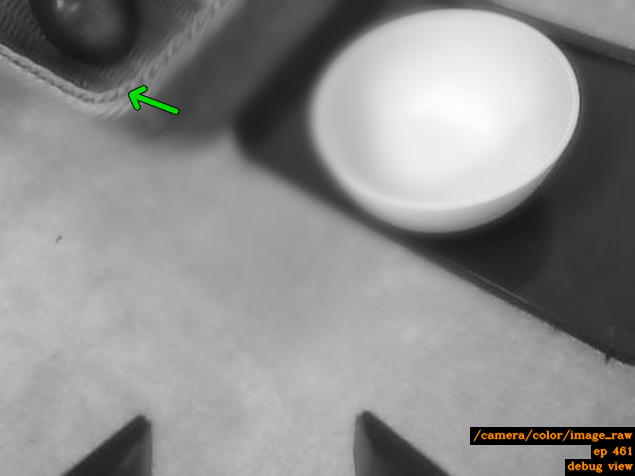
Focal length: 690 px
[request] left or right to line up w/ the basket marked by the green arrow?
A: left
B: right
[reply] A
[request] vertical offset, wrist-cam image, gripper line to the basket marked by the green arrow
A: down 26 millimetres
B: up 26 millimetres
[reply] B
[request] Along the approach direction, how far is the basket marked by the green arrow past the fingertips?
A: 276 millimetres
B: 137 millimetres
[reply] A
